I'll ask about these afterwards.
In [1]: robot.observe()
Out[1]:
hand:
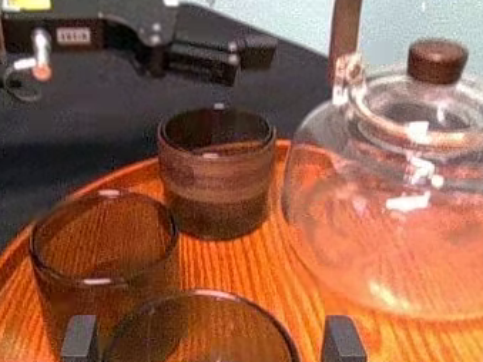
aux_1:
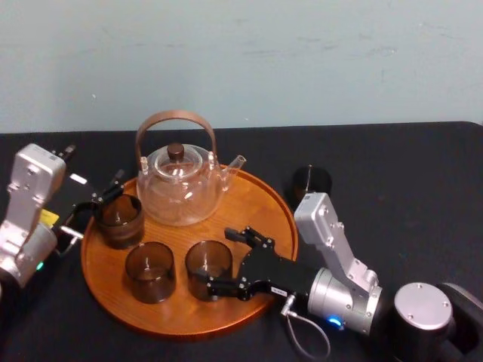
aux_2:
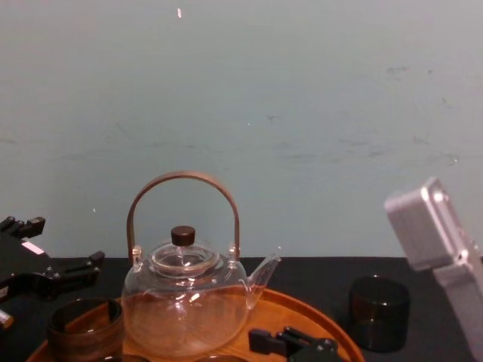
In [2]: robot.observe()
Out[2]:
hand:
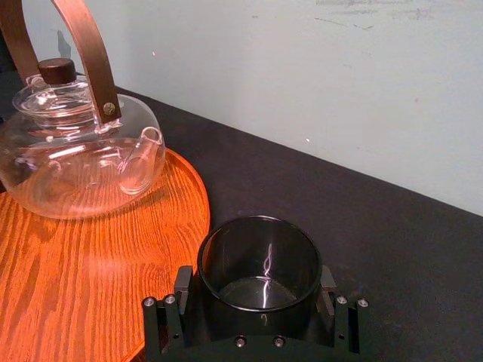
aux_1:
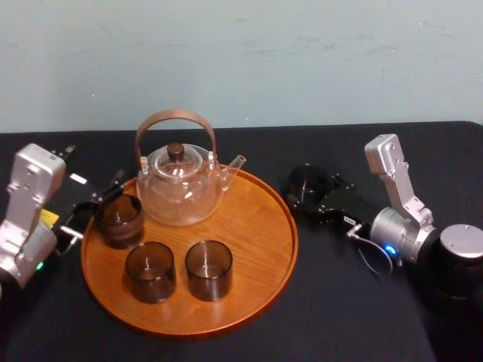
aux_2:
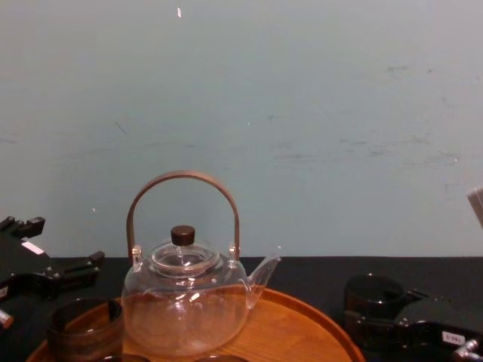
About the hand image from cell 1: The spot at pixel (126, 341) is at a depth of 200 mm.
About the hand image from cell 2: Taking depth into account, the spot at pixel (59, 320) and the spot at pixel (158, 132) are 139 mm apart.
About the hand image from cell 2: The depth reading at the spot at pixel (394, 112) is 289 mm.
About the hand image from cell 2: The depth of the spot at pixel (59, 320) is 185 mm.
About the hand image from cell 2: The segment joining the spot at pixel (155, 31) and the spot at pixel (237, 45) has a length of 165 mm.
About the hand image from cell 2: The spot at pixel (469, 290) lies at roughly 205 mm from the camera.
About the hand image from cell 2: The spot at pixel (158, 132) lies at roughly 219 mm from the camera.
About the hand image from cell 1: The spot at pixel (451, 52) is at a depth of 266 mm.
